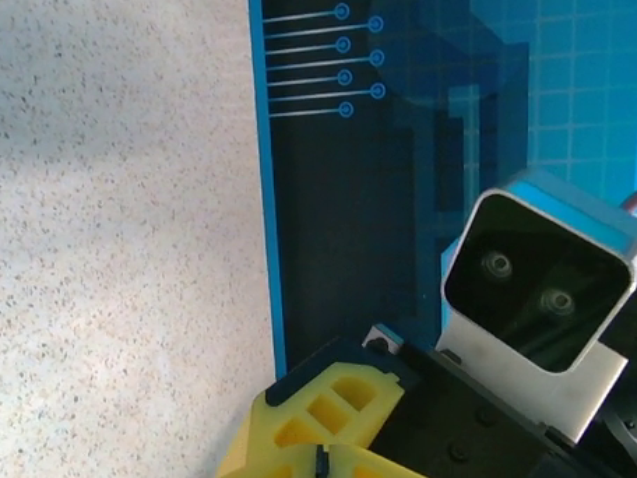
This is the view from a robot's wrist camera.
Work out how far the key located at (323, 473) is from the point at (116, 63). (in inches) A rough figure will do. It comes to 14 in.
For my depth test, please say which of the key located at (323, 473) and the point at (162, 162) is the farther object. The point at (162, 162) is further away.
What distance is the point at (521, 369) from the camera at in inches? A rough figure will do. Estimated at 6 in.
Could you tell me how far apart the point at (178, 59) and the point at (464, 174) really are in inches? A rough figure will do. Best guess: 14 in.
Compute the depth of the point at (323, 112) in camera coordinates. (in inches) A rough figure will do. Around 26 in.
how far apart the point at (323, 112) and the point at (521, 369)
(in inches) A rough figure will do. I get 21 in.
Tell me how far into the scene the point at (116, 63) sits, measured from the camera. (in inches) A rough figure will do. It's roughly 15 in from the lens.
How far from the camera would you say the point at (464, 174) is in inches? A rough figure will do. Depth: 25 in.
